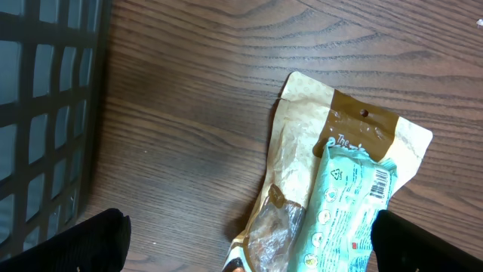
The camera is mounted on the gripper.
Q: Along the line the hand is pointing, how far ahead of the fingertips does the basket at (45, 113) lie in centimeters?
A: 5.4
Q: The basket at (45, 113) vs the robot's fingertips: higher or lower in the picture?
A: higher
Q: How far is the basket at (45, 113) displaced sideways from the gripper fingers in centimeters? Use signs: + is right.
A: -10.7
